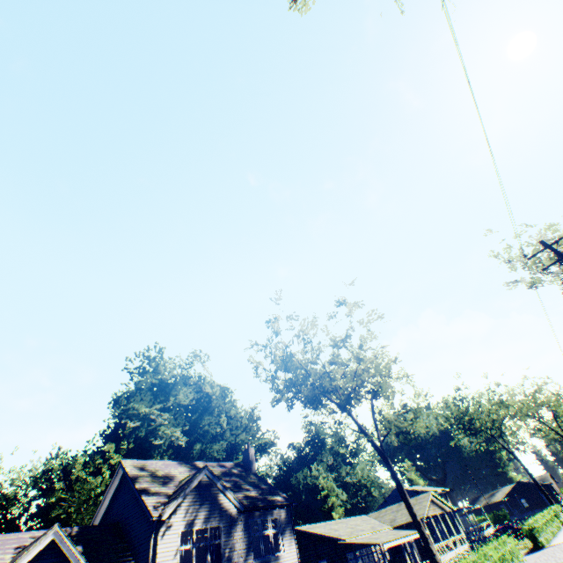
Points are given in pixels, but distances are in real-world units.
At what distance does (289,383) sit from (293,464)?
197 ft

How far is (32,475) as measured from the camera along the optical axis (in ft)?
118

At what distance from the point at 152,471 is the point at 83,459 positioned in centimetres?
1645

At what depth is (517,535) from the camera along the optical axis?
36.5 m

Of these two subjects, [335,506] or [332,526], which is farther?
[335,506]

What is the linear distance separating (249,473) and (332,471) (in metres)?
53.5

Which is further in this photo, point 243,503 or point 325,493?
point 325,493

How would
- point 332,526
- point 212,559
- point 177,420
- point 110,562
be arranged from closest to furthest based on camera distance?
point 110,562, point 212,559, point 332,526, point 177,420

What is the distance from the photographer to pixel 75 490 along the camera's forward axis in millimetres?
31531

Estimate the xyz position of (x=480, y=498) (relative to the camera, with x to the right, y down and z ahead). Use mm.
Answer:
(54457, 59266, 76938)

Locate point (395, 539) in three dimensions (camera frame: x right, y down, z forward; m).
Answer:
(10.90, 24.71, 26.94)

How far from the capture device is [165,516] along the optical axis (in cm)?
1488

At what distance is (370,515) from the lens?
39.9 metres

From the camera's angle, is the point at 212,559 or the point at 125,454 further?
the point at 125,454

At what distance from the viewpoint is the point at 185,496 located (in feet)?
54.4

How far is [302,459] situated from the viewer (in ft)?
234

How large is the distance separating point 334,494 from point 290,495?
9743mm

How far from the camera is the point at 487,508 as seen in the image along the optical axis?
241 ft

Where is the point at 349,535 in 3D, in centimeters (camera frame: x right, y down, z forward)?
(702, 2615, 2900)

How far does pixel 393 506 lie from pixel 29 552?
139 ft

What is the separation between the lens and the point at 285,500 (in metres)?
21.3

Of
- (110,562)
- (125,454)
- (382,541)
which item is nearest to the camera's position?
(110,562)

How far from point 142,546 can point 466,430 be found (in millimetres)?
66420
